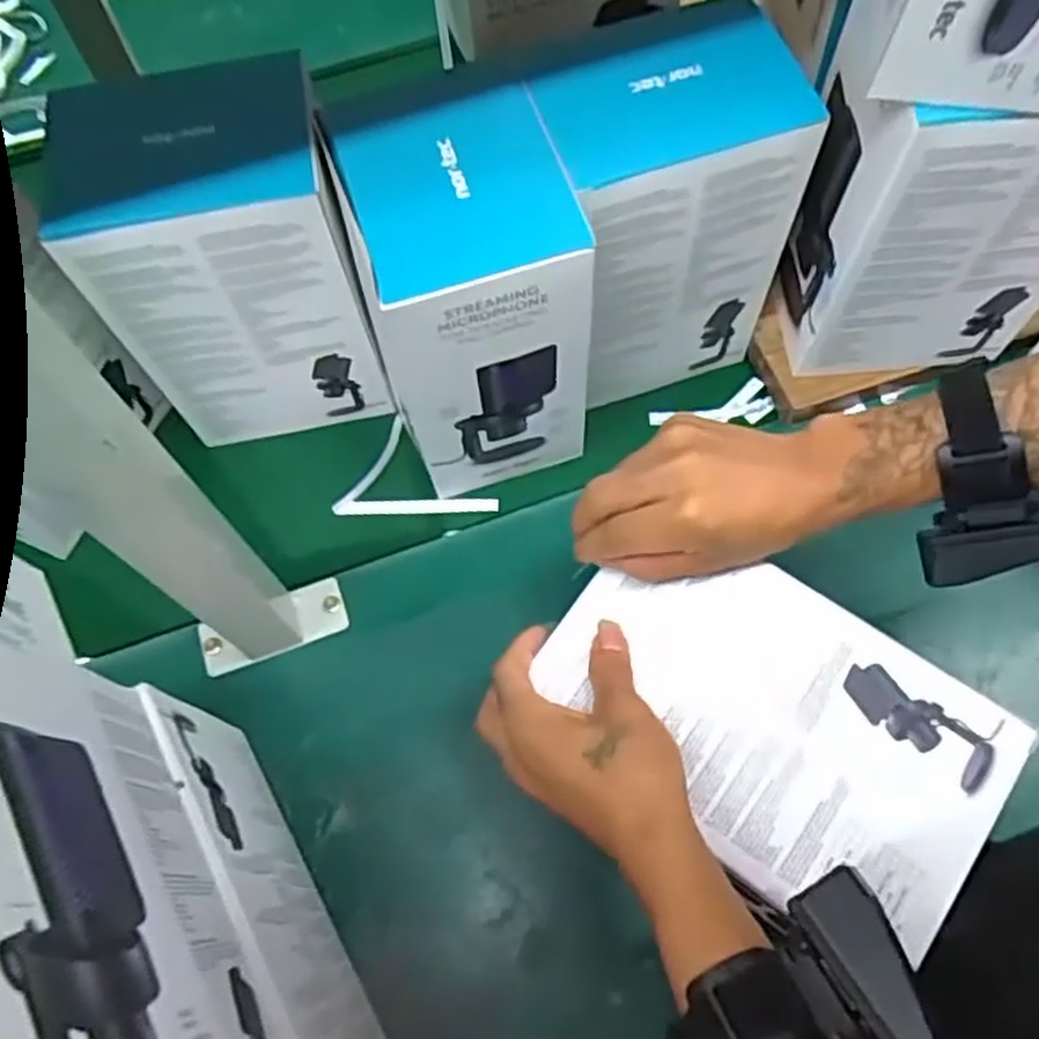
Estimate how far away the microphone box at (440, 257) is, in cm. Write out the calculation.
Endpoints: (426, 78), (535, 472)
Real span ≈ 26.3 cm
Span in pixels = √((535 − 426)² + (472 − 78)²) = 409 px
Focal length ≈ 840 px
Distance from the camera = focal length × real span ÷ span in pixels = 840 × 26.3 ÷ 409 = 54.0 cm
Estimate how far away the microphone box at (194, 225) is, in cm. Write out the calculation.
Endpoints: (152, 75), (249, 442)
Real span ≈ 25.2 cm
Span in pixels = √((249 − 152)² + (442 − 75)²) = 380 px
Distance from the camera = focal length × real span ÷ span in pixels = 840 × 25.2 ÷ 380 = 55.7 cm
